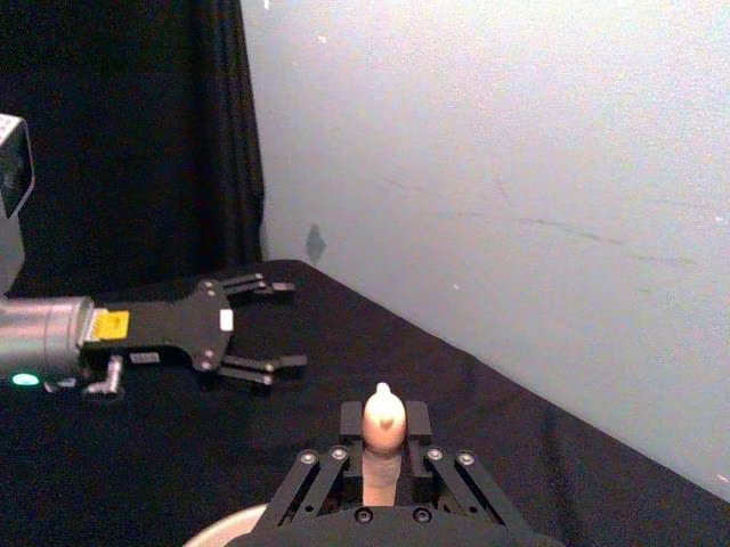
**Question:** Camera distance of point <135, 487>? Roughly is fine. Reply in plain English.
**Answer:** It's roughly 0.35 metres from the lens.

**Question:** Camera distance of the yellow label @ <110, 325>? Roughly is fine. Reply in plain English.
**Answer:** It's roughly 0.31 metres from the lens.

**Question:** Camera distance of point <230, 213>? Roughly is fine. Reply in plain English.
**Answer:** It's roughly 0.92 metres from the lens.

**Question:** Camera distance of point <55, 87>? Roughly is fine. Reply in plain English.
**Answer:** It's roughly 0.75 metres from the lens.

